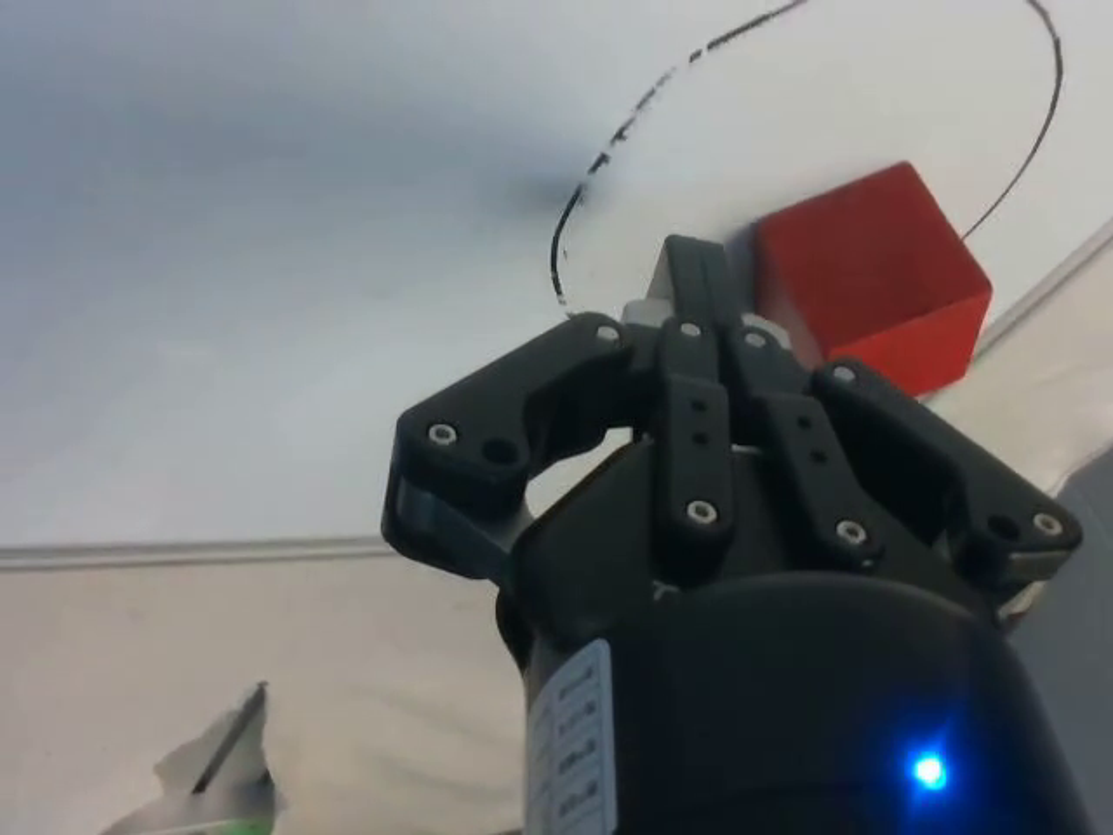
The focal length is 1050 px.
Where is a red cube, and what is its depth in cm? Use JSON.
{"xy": [870, 280], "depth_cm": 29.0}
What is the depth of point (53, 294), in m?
0.261
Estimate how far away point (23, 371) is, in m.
0.281
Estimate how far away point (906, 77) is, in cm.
27.8
